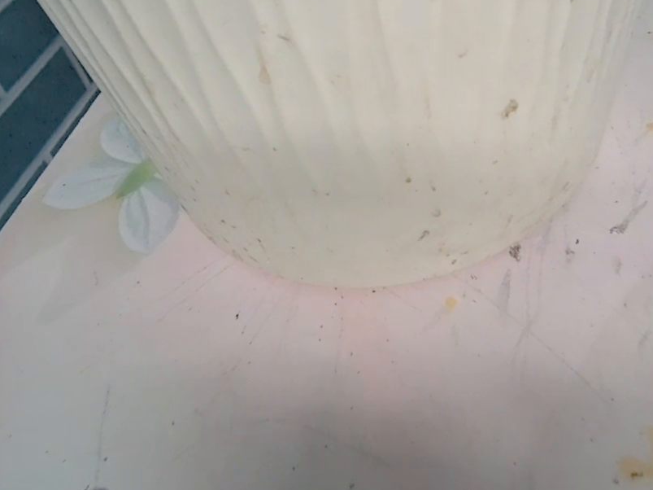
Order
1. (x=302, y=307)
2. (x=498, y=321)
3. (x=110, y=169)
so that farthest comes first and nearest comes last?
(x=110, y=169) > (x=302, y=307) > (x=498, y=321)

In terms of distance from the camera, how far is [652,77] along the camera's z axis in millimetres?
252

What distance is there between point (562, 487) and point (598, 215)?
10.2 centimetres

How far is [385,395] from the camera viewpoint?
0.193m

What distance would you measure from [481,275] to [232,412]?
10.3 centimetres

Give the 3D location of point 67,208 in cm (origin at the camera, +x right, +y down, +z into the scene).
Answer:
(-12.7, -1.8, 28.9)

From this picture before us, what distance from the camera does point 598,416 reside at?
0.171 metres

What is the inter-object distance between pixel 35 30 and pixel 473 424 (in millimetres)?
349

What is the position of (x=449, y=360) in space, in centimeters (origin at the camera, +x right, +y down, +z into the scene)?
(4.5, 3.8, 19.4)

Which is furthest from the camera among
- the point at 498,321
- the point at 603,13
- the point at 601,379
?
the point at 498,321

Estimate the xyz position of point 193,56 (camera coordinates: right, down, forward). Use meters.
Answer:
(-0.033, -0.045, 0.141)

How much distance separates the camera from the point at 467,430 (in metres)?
0.179

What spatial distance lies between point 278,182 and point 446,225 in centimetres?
6.0

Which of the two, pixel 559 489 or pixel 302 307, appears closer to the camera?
pixel 559 489

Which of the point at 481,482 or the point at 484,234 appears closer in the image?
the point at 481,482

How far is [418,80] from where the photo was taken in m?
0.140

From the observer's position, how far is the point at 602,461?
164mm

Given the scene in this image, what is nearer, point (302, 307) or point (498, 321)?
point (498, 321)

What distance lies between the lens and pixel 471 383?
0.616 ft

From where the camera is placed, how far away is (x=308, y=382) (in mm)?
203

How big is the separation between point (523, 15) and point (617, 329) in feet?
0.364

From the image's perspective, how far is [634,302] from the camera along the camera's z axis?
19.0cm

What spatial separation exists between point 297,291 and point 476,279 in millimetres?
72
